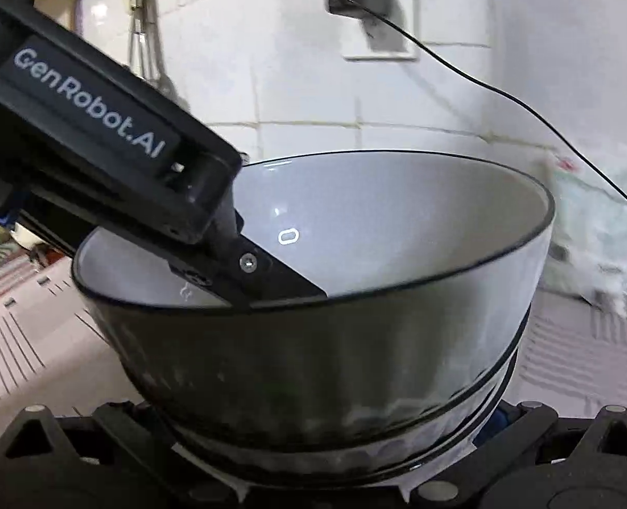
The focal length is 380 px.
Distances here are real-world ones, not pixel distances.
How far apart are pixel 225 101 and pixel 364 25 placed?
21.0cm

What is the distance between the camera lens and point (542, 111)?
28.9 centimetres

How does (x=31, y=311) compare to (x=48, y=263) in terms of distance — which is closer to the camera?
(x=31, y=311)

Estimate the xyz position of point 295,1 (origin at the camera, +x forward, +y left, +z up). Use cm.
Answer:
(36.0, 2.1, 28.2)

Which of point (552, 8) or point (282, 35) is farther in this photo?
point (282, 35)

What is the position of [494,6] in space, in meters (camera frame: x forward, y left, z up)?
(0.267, -0.160, 0.229)

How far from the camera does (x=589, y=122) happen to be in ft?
0.873

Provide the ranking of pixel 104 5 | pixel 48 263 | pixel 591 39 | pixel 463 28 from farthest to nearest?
pixel 104 5 > pixel 48 263 > pixel 463 28 > pixel 591 39

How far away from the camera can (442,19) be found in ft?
0.979

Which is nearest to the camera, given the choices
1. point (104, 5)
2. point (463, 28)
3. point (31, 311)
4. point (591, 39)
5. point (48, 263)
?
point (591, 39)

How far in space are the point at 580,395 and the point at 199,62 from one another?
552mm

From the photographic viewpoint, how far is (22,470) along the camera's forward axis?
0.152 feet

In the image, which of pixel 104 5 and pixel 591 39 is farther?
pixel 104 5

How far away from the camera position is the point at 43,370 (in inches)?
10.36

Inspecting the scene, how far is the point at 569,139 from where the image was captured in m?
0.284

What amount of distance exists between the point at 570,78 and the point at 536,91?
0.037 meters

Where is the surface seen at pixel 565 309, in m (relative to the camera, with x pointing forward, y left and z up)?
(0.289, -0.225, -0.044)

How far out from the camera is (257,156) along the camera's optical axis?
0.479 m

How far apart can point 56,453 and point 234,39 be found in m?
0.478

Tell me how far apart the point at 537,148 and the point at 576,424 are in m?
0.312

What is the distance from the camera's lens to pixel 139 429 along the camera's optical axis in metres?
0.071

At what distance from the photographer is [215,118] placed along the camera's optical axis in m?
0.486

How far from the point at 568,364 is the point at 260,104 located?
0.422 metres
